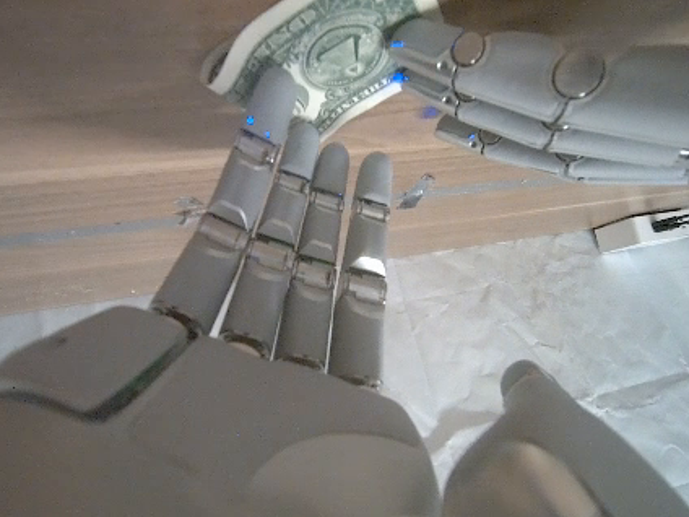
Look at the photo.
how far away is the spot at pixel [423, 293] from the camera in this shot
Approximately 54.6 cm.
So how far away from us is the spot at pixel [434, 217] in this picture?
Approximately 37.7 cm.
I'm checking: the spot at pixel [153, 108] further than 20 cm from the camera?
Nope.
